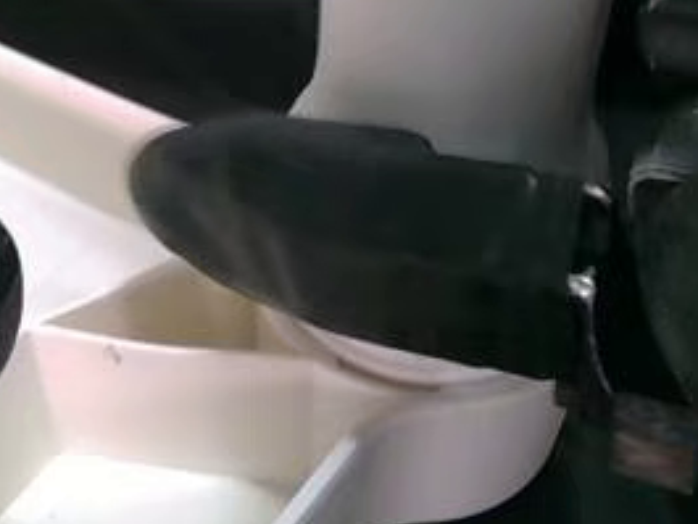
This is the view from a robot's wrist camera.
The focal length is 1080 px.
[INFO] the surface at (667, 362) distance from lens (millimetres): 104
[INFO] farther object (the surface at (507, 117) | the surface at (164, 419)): surface at (164, 419)
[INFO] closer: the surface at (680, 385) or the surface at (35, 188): surface at (680, 385)
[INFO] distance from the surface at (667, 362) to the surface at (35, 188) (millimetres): 130
